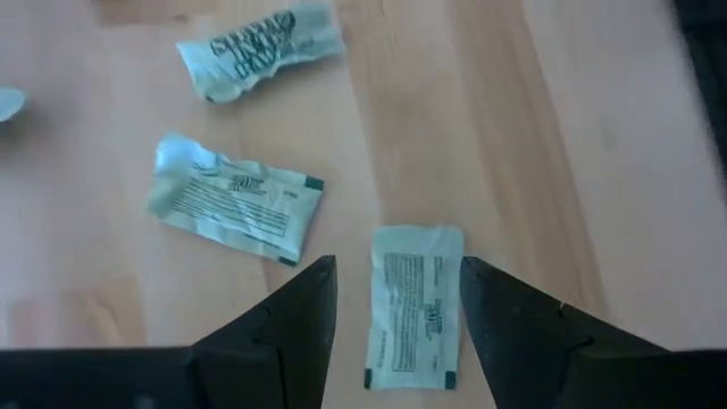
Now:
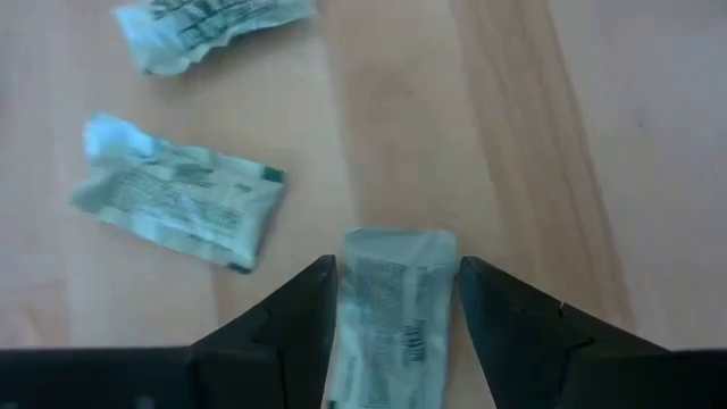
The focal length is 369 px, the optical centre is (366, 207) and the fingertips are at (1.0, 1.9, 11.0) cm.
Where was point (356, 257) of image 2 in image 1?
[383, 250]
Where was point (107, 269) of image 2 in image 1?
[174, 265]
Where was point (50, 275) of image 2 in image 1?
[124, 272]
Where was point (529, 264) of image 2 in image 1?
[523, 256]
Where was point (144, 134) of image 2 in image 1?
[207, 151]
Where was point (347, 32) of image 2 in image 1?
[370, 64]
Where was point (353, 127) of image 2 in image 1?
[378, 143]
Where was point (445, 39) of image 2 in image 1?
[449, 69]
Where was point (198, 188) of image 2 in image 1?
[251, 195]
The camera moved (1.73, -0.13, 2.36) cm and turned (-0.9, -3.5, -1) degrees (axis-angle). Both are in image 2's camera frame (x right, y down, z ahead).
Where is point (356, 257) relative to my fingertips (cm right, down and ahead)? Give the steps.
Match in image 1: (383, 250)
Lens distortion: small
Without the rotation = (383, 250) rotated by (0.9, 3.5, 1) degrees = (405, 245)
Disparity in x = 405 - 356 = 49 px
Pixels from centre = 405 - 366 = 39 px
Depth = (focal length · move right - pixels from centre · move ahead) / disparity = (369 · 1.73 - 39 · 2.36) / 49 = (638.37 - 92.04) / 49 = 546.33 / 49 = 11.1 cm
Right of the camera = (x - centre x) · depth / focal length = (356 - 366) · 11.1 / 369 = -0.3 cm
Down from the camera = (y - centre y) · depth / focal length = (257 - 207) · 11.1 / 369 = 1.5 cm
From the fingertips = (right, down, depth) - fingertips = (-0.3, 1.5, 11.1) - (1.0, 1.9, 11.0) = (-1.3, -0.4, 0.1) cm
Would closing now pinch that exact spot? yes
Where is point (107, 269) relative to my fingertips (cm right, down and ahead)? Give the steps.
Match in image 1: (174, 265)
Lens distortion: small
Without the rotation = (174, 265) rotated by (0.9, 3.5, 1) degrees = (201, 254)
Disparity in x = 201 - 107 = 94 px
Pixels from centre = 201 - 366 = -165 px
Depth = (focal length · move right - pixels from centre · move ahead) / disparity = (369 · 1.73 - (-165) · 2.36) / 94 = (638.37 - (-389.4)) / 94 = 1027.77 / 94 = 10.9 cm
Right of the camera = (x - centre x) · depth / focal length = (107 - 366) · 10.9 / 369 = -7.7 cm
Down from the camera = (y - centre y) · depth / focal length = (269 - 207) · 10.9 / 369 = 1.8 cm
From the fingertips = (right, down, depth) - fingertips = (-7.7, 1.8, 10.9) - (1.0, 1.9, 11.0) = (-8.7, -0.1, -0.1) cm
Would closing now pinch that exact spot? no
